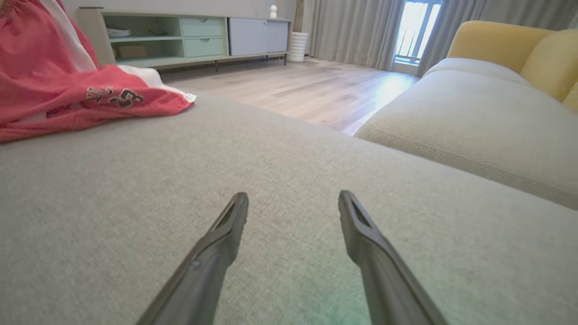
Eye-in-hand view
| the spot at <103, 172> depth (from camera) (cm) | 19.0 |
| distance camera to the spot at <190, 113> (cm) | 31.8 |
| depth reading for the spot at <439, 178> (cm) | 22.1 |
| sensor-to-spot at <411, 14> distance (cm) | 291.2 |
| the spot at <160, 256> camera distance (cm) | 12.7 |
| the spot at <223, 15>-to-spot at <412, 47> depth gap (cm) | 111.9 |
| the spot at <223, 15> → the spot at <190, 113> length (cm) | 216.2 |
